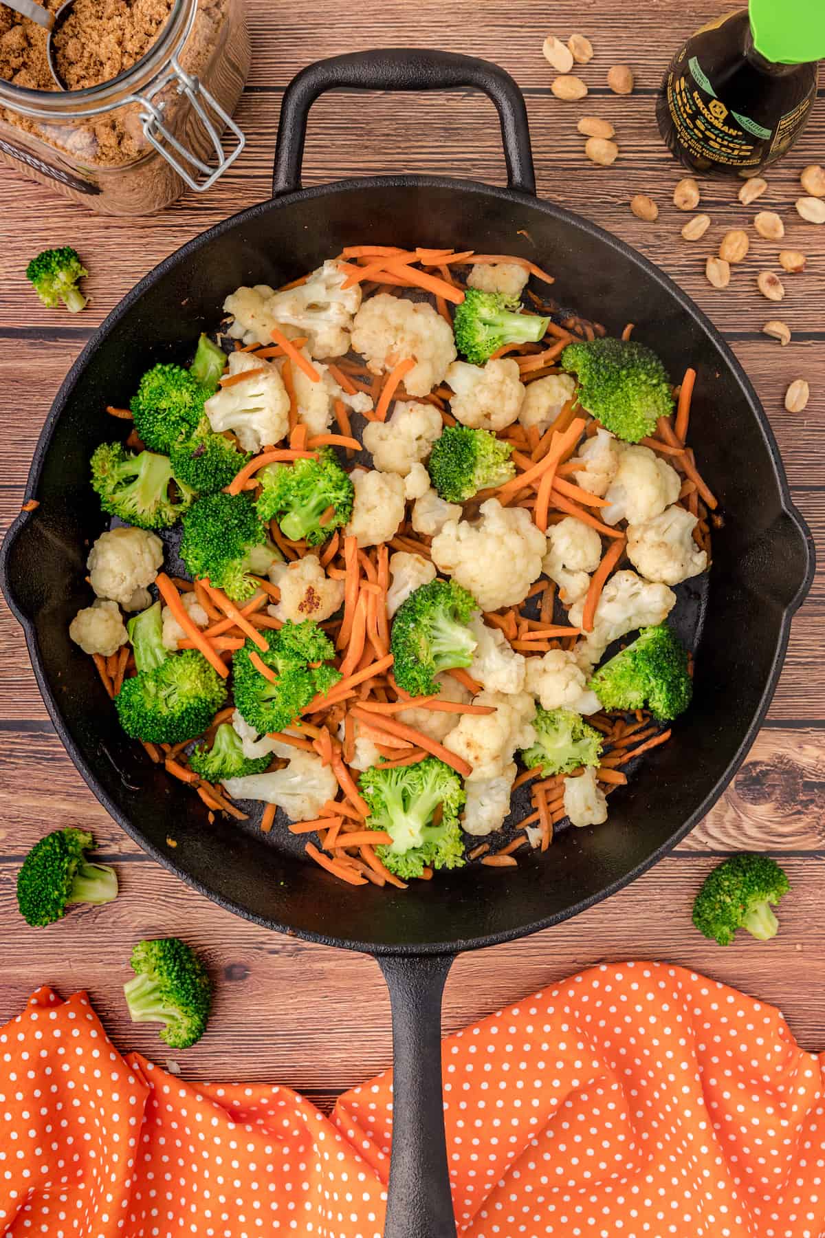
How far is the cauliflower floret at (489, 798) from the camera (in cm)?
75.1
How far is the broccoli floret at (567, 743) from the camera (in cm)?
75.2
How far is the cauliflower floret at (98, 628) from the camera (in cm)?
73.9
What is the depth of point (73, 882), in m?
0.78
